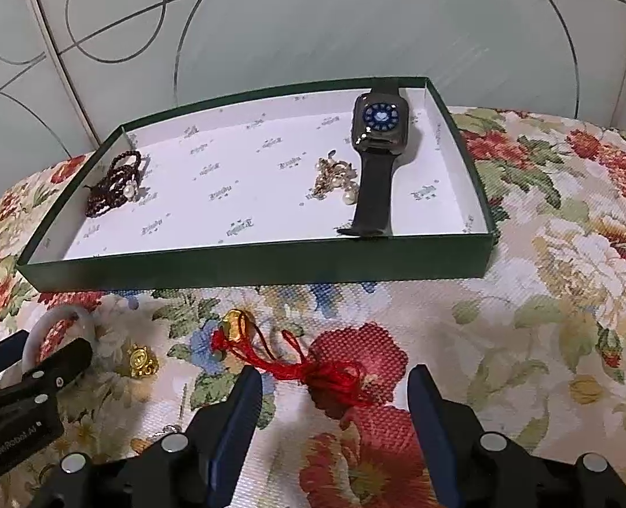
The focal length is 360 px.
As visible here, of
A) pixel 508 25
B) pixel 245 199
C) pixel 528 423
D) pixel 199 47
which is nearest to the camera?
pixel 528 423

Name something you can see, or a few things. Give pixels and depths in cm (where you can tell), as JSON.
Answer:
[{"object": "gold ingot charm", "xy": [234, 321], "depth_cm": 18.0}, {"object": "shallow green box", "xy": [256, 266], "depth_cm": 18.4}, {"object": "box rise frosted panels", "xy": [366, 11], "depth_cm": 29.9}, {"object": "red knotted cord", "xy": [319, 370]}, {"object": "black smartwatch", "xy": [380, 144], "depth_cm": 23.8}]

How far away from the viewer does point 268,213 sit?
0.24 metres

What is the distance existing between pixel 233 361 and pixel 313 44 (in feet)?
1.06

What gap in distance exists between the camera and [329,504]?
117mm

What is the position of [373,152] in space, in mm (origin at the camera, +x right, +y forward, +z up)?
(42, 244, 73)

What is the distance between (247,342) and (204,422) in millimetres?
92

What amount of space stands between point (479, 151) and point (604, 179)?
0.387 ft

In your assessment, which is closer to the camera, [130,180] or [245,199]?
[245,199]

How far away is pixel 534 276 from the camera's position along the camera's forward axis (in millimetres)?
174

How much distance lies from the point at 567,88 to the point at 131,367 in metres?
0.50

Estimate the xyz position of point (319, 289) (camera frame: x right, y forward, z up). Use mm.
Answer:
(4, 192, -19)

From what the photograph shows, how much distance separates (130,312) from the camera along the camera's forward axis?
0.20 m

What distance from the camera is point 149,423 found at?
0.15 metres

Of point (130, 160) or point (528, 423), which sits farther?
point (130, 160)

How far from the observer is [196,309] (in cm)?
19.6

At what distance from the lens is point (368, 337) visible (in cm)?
16.7

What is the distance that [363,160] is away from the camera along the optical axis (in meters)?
0.25
